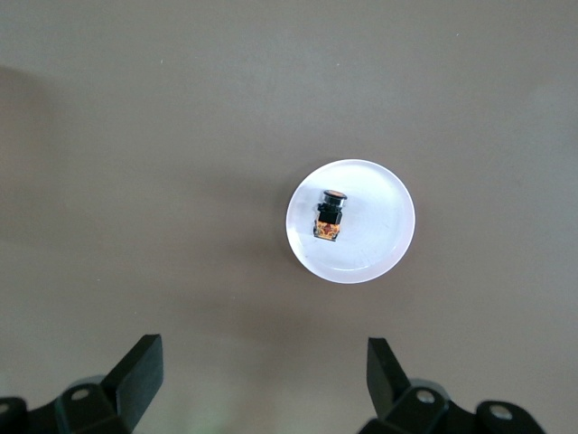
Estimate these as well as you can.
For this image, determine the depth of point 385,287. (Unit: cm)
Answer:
54.3 cm.
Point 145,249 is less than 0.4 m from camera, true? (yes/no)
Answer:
no
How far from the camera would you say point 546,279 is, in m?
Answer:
The camera is 0.532 m from point 546,279.
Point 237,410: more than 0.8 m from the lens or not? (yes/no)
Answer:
no
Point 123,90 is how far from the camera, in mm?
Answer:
Close to 487 mm.
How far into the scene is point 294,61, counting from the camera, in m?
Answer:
It's roughly 0.471 m from the lens.
